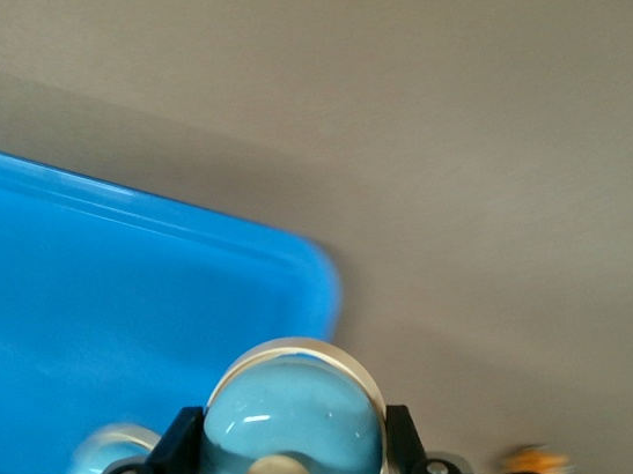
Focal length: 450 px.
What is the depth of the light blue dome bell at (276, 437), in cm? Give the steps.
True span ≈ 5.6 cm
Endpoints: (204, 437), (385, 437)
Span in the image = 385 − 204 = 181 px
Depth = focal length × true span ÷ span in the image = 450 × 5.6 ÷ 181 = 13.9 cm
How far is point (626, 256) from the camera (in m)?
0.28
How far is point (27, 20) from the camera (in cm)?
25.6
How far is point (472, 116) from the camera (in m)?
0.26
